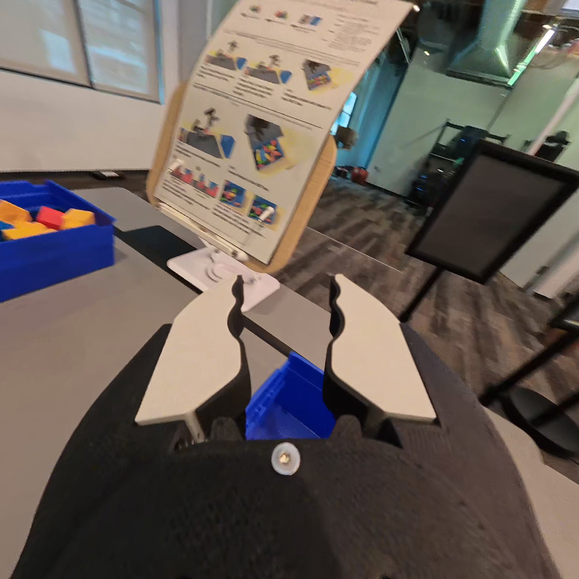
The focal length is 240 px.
1. How much further away from here is the spot at pixel 395,284 than the white-based stand seen at 250,141 in centimetres?
Looks like 198.2 cm.
2. Which is closer to the camera if you compare the spot at pixel 175,100 and the floor stand seen at 488,213?
The spot at pixel 175,100, it seems.
3. please estimate depth for the spot at pixel 236,460
Use centimetres.
I'd estimate 5.0 cm.
4. i need the depth for the spot at pixel 111,138
Use centimetres.
Roughly 256.2 cm from the viewpoint.
5. depth from camera for the spot at pixel 254,361
Use centimetres.
It's roughly 40.9 cm from the lens.
6. Please tell me the depth of the spot at pixel 201,403 as seen from the camera. Use centimetres.
It's 6.4 cm away.
